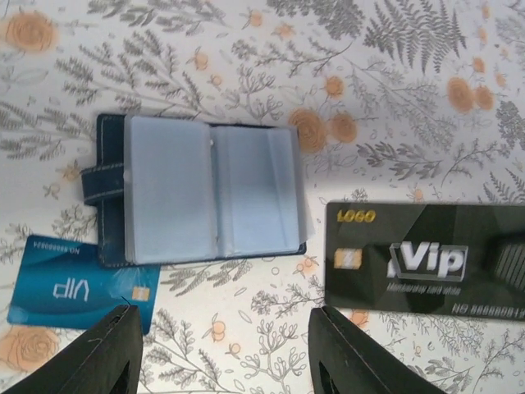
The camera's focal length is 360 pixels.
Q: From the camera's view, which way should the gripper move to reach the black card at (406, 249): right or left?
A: Right.
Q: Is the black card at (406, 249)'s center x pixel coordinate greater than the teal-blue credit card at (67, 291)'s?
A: Yes.
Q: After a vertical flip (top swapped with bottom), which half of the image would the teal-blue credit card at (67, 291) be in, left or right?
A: Left.
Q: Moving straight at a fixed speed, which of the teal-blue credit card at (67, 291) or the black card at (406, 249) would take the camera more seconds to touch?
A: The teal-blue credit card.
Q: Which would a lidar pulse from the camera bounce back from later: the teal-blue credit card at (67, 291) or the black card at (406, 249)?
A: The teal-blue credit card.
